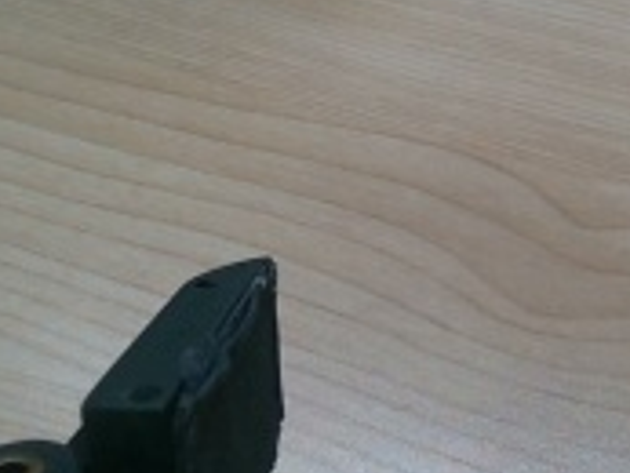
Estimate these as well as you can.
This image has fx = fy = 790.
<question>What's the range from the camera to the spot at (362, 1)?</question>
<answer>Approx. 23.0cm.</answer>
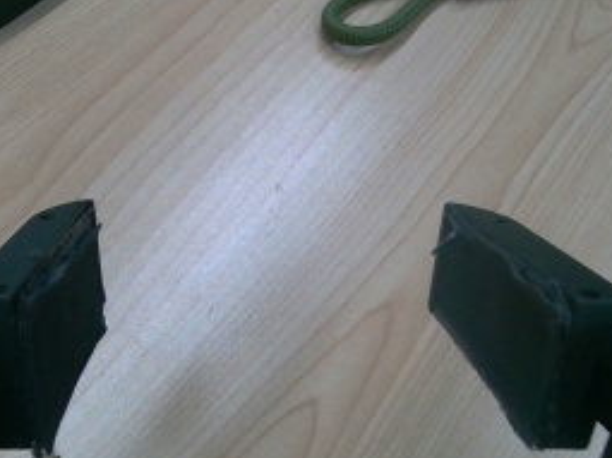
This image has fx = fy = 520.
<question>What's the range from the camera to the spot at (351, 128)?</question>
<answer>Approx. 20.0cm.</answer>
